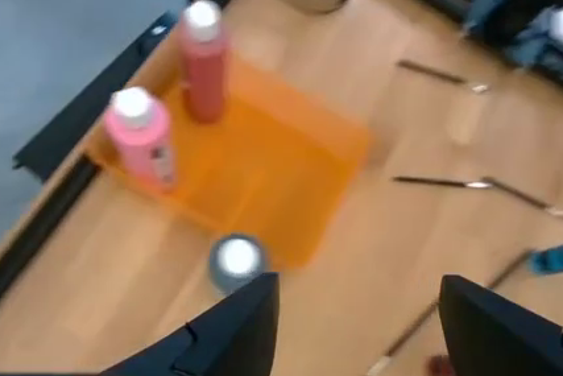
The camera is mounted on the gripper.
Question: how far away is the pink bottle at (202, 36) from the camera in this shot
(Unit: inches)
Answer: about 15.1 inches

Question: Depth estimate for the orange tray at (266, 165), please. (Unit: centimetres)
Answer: about 52.6 centimetres

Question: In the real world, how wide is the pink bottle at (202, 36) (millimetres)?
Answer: about 43 millimetres

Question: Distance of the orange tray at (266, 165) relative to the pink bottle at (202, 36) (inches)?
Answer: about 7.0 inches

